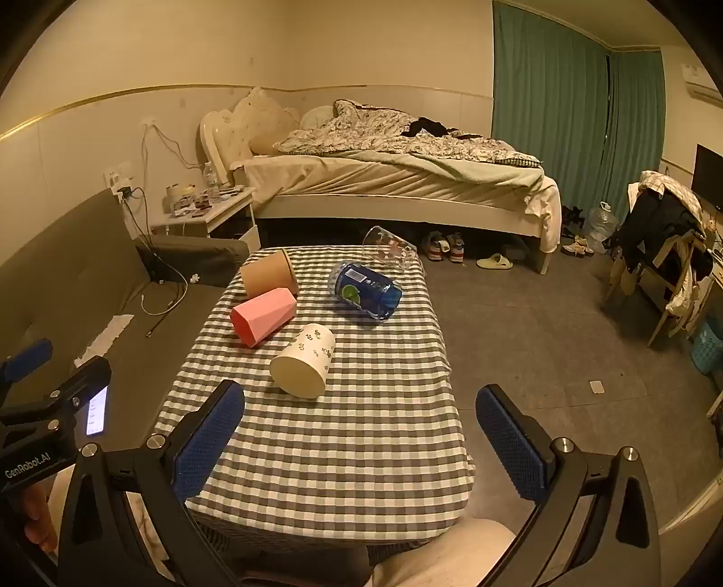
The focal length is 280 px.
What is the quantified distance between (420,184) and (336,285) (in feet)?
3.696

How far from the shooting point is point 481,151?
1.282 metres

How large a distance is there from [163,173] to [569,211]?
3.704 metres

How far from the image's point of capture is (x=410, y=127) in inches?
63.72

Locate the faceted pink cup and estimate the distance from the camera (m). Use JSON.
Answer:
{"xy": [263, 315], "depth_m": 0.388}

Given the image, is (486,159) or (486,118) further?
(486,118)

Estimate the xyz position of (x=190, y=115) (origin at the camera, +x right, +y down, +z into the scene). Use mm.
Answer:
(-984, -1080, 1096)

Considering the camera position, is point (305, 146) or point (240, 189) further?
point (305, 146)

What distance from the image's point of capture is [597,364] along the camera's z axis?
931 millimetres

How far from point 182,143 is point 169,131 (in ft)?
0.428

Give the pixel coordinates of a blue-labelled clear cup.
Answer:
(367,292)

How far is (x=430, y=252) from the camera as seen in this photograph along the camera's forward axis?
159.7 cm

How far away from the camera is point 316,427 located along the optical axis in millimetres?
303

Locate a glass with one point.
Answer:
(390, 254)

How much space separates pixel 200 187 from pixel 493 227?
68.37 inches

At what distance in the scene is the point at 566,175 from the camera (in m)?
2.322

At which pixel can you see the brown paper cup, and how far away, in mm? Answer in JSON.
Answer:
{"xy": [270, 272], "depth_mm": 443}

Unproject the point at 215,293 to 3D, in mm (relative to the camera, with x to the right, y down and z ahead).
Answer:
(-495, -33, 854)

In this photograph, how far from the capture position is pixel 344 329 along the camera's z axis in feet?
1.425

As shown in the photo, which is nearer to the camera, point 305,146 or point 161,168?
point 161,168

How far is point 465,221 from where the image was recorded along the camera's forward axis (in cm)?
140.7

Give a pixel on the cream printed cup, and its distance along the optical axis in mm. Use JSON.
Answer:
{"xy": [305, 360], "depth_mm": 303}

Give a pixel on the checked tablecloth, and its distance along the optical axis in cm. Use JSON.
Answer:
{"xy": [344, 452], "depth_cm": 27.8}
